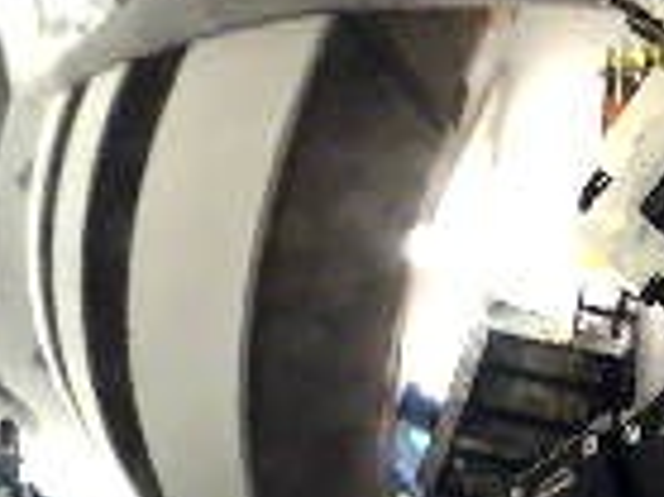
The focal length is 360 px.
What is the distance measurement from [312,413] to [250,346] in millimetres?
819

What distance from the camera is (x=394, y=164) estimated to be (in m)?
2.548

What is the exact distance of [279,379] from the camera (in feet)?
7.176

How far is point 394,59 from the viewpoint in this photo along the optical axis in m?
2.196

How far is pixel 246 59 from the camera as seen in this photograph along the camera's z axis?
6.967 feet

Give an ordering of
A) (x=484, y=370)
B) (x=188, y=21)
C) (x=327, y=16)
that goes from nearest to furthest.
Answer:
(x=327, y=16) → (x=188, y=21) → (x=484, y=370)

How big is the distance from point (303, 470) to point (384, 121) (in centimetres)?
247.9

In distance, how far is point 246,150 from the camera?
6.449 feet

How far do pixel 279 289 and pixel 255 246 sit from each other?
29.1 cm

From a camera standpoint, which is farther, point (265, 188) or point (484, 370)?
point (484, 370)

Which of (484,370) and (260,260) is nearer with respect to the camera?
(260,260)

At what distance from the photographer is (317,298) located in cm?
230.7

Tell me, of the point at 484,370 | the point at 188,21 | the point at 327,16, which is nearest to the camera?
the point at 327,16

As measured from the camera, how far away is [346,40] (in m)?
1.921

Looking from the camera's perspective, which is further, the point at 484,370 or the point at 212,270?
the point at 484,370

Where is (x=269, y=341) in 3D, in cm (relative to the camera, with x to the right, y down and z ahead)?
(-35.5, 50.2, 207.9)

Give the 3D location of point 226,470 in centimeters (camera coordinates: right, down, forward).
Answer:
(-74.9, 134.3, 217.3)

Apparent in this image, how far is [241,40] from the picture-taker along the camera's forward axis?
7.228 feet

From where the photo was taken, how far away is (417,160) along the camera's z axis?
2.750 meters

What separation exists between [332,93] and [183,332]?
1566 mm

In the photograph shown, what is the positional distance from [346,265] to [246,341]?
2.673 feet

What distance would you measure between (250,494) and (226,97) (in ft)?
7.680

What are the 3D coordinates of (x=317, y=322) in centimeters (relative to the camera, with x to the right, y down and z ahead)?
(-10.1, 45.7, 235.7)
